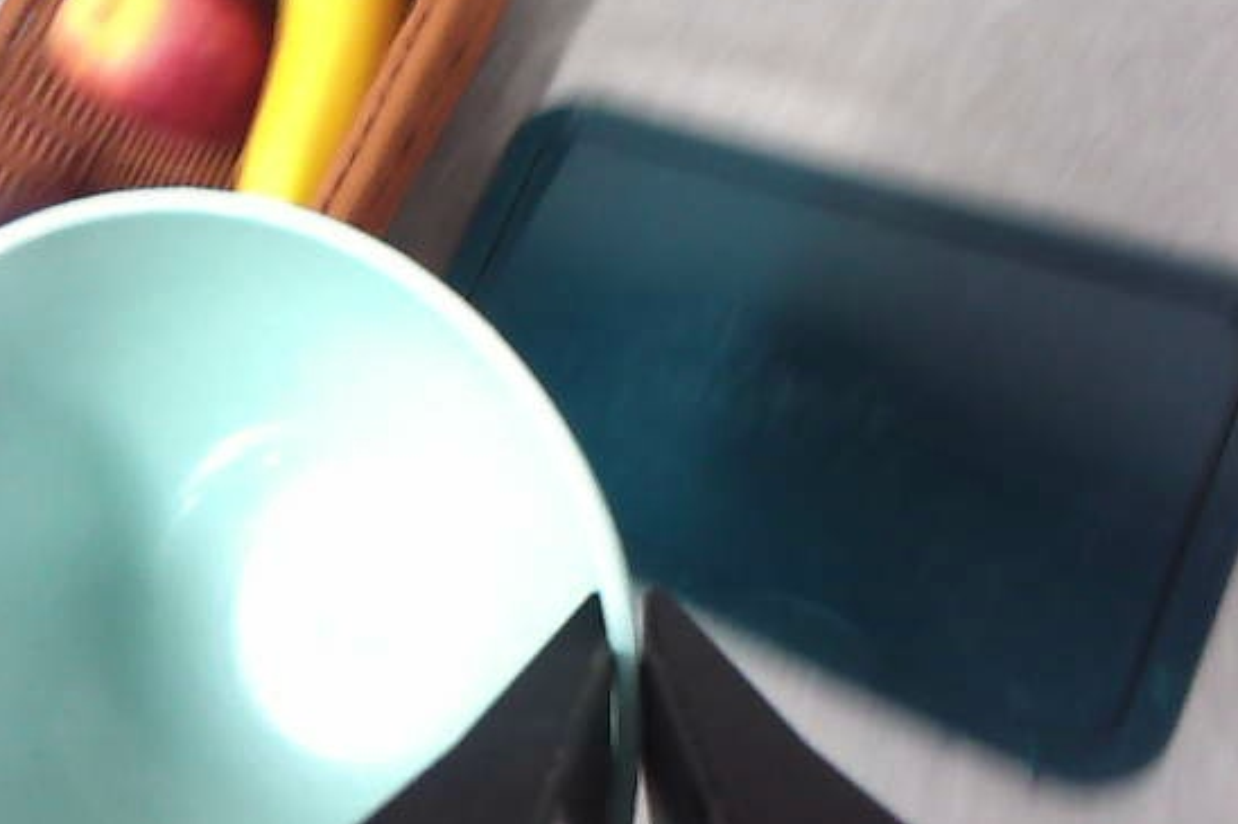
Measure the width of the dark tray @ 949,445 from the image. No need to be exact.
about 0.15 m
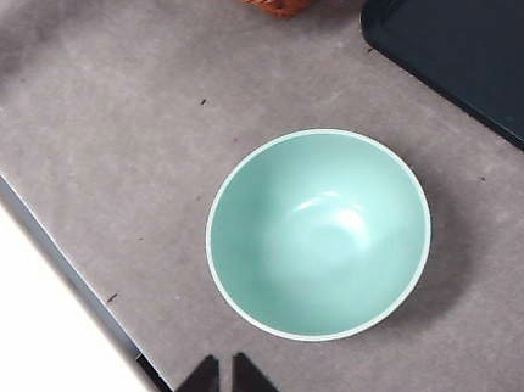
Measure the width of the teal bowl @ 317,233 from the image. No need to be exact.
about 0.12 m
